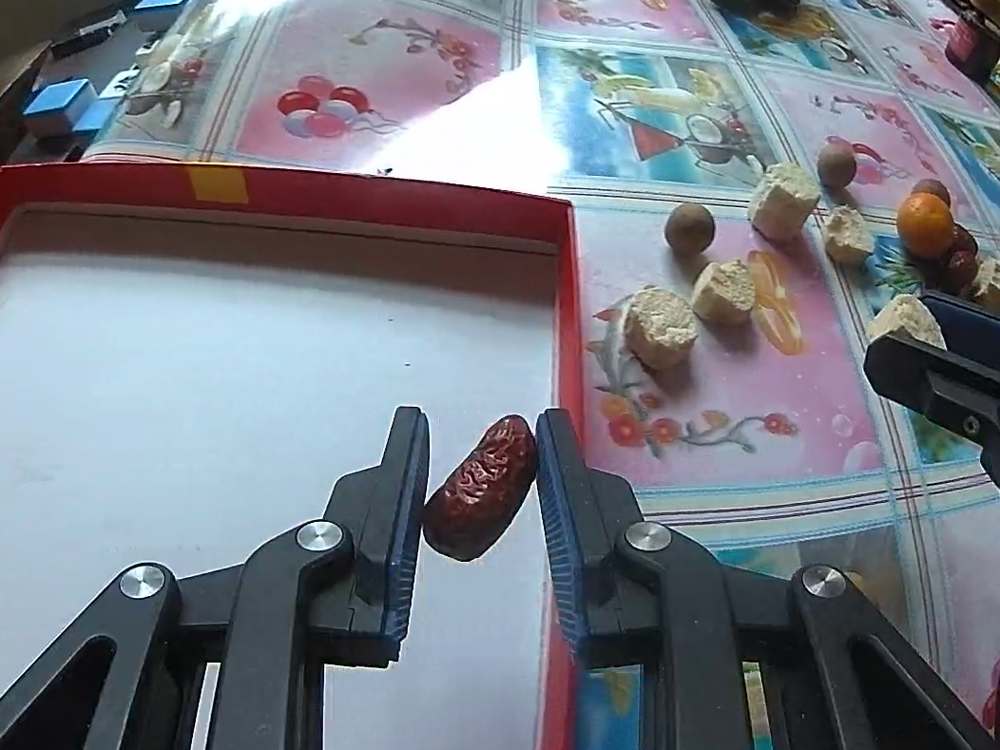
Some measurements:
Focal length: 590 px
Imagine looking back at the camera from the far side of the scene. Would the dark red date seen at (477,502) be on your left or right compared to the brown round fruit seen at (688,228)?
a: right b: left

a

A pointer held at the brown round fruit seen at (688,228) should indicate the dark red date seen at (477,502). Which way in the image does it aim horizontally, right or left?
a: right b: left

b

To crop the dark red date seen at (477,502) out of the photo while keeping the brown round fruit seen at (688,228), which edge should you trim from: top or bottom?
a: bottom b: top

a

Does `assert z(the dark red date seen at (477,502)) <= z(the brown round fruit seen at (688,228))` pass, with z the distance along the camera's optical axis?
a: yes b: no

a

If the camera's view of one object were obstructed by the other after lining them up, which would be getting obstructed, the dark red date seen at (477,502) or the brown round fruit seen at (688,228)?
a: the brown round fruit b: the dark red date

a

